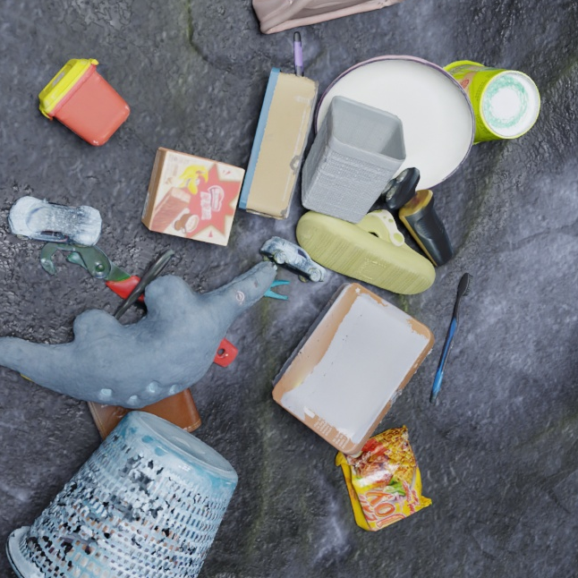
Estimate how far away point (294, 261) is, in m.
1.017
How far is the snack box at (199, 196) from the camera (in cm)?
96.5
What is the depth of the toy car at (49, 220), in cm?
94.2
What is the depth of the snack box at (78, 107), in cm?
91.0
